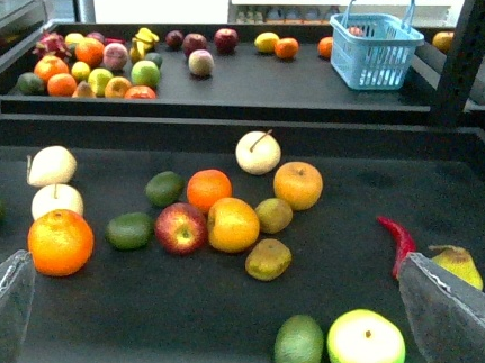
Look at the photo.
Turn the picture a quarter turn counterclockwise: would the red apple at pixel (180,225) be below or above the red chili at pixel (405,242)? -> below
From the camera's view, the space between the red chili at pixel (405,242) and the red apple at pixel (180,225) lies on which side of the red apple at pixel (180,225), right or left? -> right
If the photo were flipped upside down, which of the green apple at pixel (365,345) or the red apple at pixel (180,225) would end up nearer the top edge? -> the green apple
